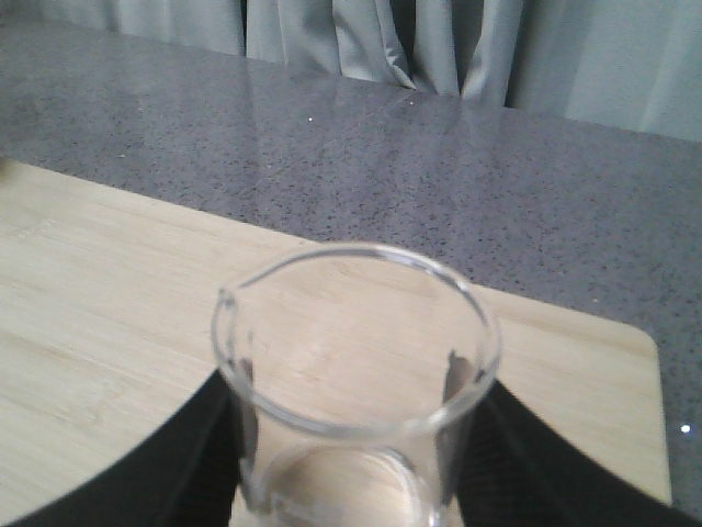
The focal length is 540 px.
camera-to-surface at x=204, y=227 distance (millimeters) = 234
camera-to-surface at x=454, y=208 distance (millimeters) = 304
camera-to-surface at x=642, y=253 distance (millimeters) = 271
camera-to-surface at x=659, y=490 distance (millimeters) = 134
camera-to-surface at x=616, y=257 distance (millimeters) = 267
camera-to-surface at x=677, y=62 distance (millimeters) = 412
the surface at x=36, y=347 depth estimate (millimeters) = 166
